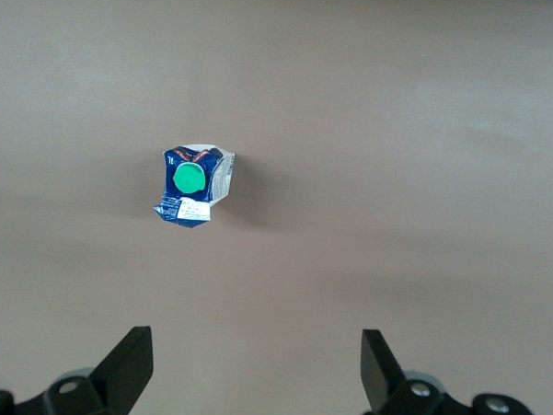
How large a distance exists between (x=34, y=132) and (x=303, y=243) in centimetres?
46.3

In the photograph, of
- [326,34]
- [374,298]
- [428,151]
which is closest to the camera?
[326,34]

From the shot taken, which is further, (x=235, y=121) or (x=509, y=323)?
(x=509, y=323)

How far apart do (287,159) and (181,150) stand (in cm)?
19.9

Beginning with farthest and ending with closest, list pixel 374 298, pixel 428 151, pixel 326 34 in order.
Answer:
pixel 374 298, pixel 428 151, pixel 326 34

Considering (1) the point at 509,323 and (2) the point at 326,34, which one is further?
(1) the point at 509,323

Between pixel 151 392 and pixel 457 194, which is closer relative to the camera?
pixel 457 194

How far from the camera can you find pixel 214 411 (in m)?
0.66

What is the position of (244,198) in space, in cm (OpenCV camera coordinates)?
(-5.2, -1.5, 58.7)

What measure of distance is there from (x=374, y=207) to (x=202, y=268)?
1.010 feet

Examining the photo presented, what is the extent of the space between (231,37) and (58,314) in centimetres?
54.7

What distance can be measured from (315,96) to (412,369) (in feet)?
1.71

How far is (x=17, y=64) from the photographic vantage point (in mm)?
543

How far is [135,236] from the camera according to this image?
59.6cm

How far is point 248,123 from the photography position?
1.852ft

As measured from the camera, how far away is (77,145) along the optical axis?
567 millimetres

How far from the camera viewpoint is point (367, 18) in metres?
0.54

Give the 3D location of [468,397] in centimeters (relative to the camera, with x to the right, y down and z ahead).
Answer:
(36.7, 36.2, 66.3)

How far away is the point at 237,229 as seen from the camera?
0.60 meters

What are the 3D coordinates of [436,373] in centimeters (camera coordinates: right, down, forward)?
(29.9, 31.0, 65.3)

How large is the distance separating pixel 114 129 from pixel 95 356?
1.318ft

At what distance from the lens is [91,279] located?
60.9 cm

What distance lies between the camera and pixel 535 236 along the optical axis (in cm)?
60.6
